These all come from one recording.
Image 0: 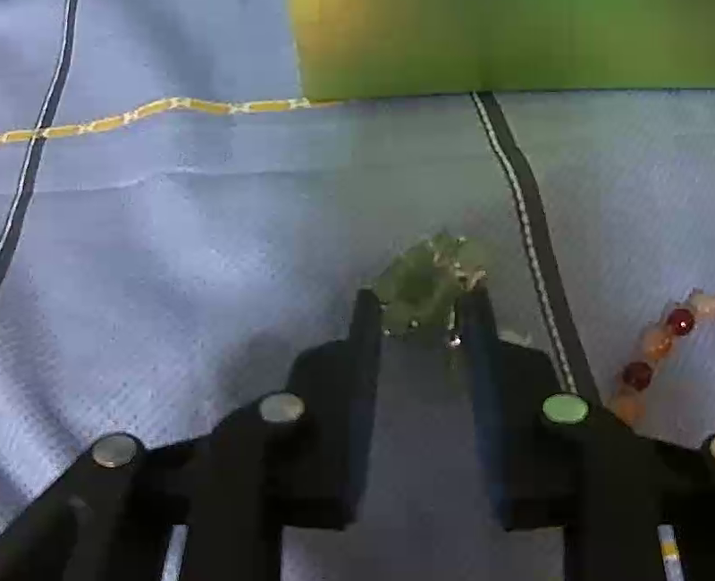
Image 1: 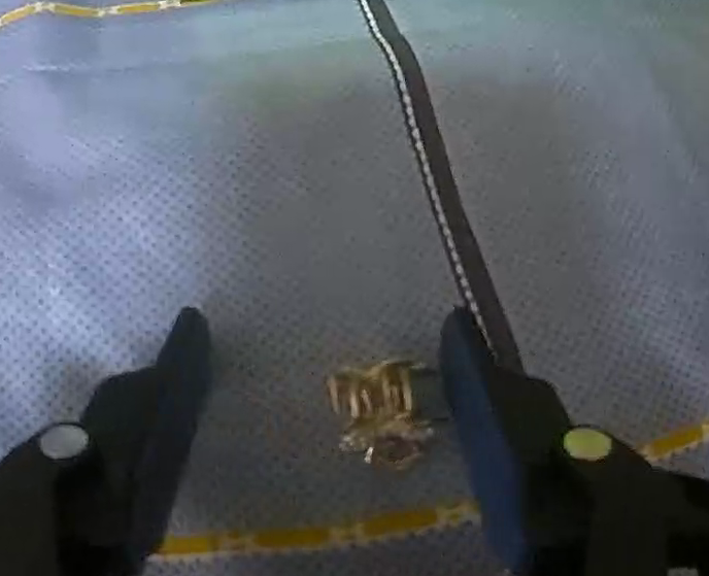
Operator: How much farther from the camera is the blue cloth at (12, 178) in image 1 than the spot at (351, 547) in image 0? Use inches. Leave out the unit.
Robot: 0.9
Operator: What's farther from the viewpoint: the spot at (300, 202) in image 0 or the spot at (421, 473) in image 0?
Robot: spot at (300, 202) in image 0
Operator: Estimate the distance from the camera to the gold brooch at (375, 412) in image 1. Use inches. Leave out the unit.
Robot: 5.0
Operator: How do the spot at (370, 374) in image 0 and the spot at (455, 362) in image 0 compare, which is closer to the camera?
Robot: spot at (370, 374) in image 0
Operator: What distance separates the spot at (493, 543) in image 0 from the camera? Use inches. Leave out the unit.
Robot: 4.7
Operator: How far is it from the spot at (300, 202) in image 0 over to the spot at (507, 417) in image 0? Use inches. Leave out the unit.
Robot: 3.9
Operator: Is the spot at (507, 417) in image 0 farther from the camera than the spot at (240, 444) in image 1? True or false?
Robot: False
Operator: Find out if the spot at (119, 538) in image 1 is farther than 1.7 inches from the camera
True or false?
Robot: True
